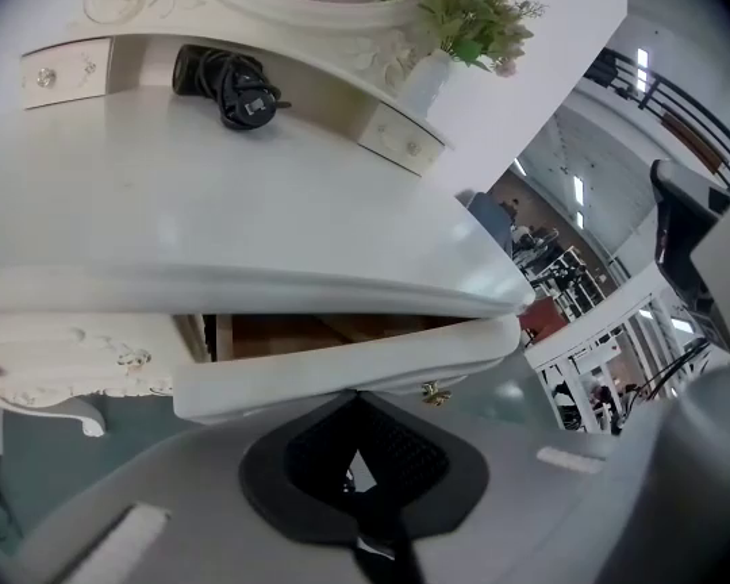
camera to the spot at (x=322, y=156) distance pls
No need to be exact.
17 centimeters
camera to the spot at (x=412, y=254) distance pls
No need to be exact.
14 centimeters
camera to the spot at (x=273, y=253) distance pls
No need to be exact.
7 centimeters
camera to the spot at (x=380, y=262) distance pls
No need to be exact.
12 centimeters
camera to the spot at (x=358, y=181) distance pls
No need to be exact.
17 centimeters
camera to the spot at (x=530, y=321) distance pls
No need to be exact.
261 centimeters
